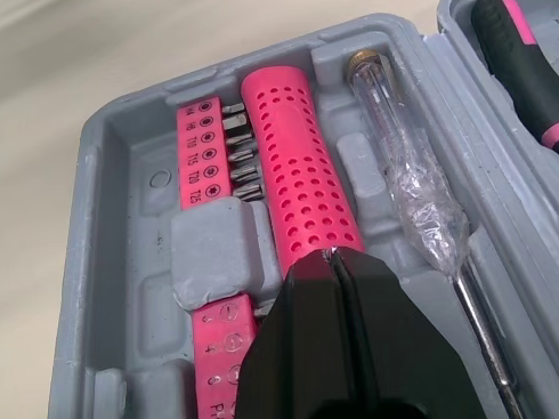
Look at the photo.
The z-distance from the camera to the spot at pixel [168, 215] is 145 millimetres.
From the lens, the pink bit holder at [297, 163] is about 125 millimetres away.
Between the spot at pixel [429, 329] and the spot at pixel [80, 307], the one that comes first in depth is the spot at pixel [429, 329].
